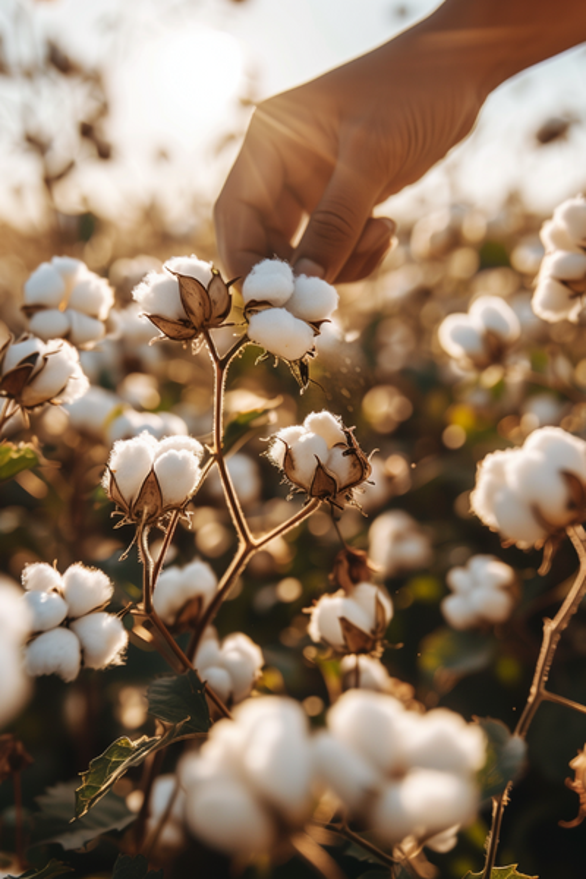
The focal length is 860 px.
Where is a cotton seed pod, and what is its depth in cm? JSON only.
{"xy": [185, 298], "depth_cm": 47.7}
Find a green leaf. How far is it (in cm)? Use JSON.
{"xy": [81, 826], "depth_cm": 54.2}
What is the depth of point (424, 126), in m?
0.676
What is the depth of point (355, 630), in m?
0.529
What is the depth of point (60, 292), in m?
0.659
